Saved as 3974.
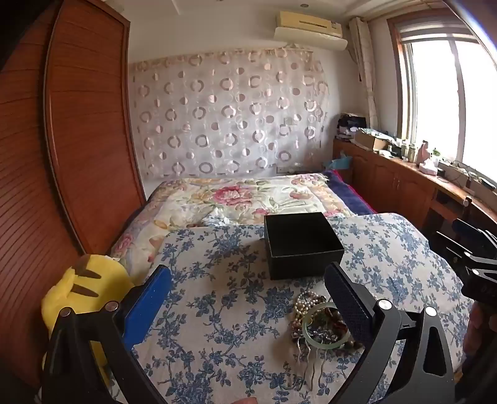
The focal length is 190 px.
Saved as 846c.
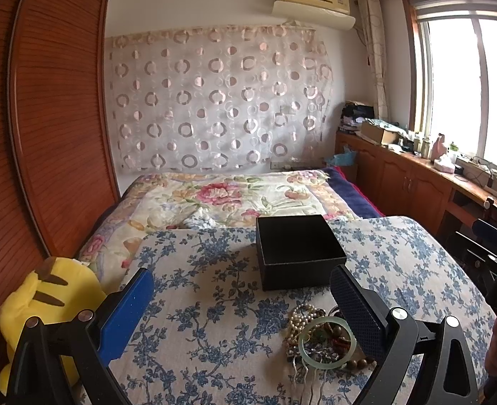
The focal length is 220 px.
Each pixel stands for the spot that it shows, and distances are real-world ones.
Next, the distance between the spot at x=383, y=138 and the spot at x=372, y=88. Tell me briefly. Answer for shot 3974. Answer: Around 0.71 meters, point to point.
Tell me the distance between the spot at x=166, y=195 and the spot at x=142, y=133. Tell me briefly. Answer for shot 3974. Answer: Around 1.20 meters.
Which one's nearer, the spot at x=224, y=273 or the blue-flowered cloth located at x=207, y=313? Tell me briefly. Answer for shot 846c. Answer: Going with the blue-flowered cloth located at x=207, y=313.
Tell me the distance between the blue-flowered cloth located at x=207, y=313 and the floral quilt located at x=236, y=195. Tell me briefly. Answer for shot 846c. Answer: Roughly 1.01 meters.
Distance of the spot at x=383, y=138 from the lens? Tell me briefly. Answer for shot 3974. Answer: Roughly 1.40 meters.
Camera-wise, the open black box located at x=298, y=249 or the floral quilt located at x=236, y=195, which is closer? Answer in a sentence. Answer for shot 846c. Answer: The open black box is closer to the camera.
